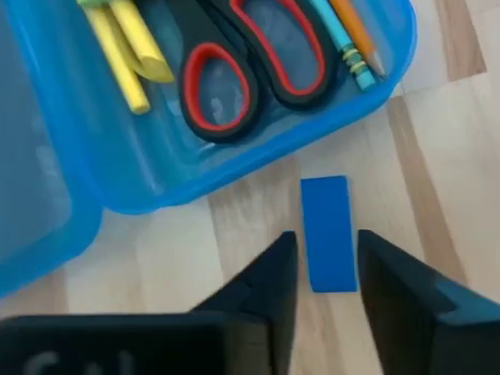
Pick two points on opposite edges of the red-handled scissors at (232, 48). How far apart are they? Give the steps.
Actual size: about 6.4 cm
Edges: (180, 70), (318, 14)
Apparent size = sqrt((318 - 180)^2 + (70 - 14)^2) = 149 px
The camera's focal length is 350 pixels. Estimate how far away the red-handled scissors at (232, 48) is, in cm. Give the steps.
Depth = focal length * actual size / apparent size = 350 * 6.4 / 149 = 15.0 cm
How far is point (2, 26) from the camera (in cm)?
18.9
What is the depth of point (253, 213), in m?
0.152
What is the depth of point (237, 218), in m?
0.153
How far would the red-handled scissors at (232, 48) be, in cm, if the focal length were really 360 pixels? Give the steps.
Depth = focal length * actual size / apparent size = 360 * 6.4 / 149 = 15.5 cm
